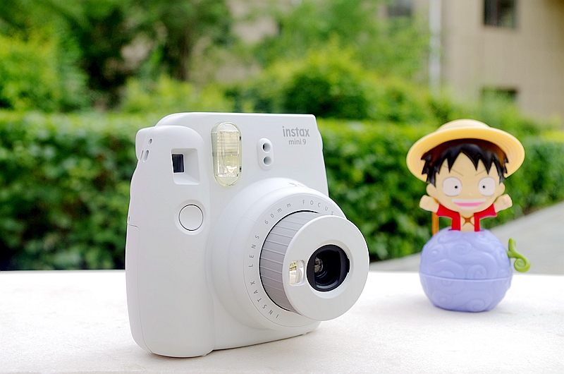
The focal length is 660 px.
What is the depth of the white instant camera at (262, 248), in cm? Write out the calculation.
Edges: (200, 112), (200, 356)
Actual size ≈ 12.1 cm
Size in the image = 356 - 112 = 244 px
Distance from the camera = focal length × actual size / size in the image = 660 × 12.1 / 244 = 32.7 cm
